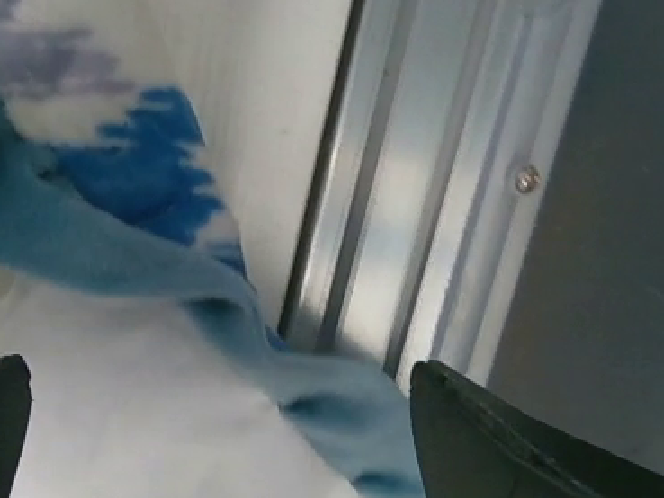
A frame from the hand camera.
(1) Compare the depth of the surface at (x=189, y=263) and the rail @ (x=448, y=213); which is closer to the camera? Tell me briefly.
Solution: That would be the surface at (x=189, y=263).
(2) distance camera the surface at (x=72, y=54)
No need to be exact. Tell me briefly.
Solution: It's 0.17 metres away.
(3) Say the depth of the surface at (x=583, y=373). No need to be exact. Tell me briefly.
Solution: Maybe 0.31 metres.
(4) How far away from the viewer does the surface at (x=600, y=60) sit? No need to be exact. Tell me briefly.
Solution: Approximately 0.27 metres.
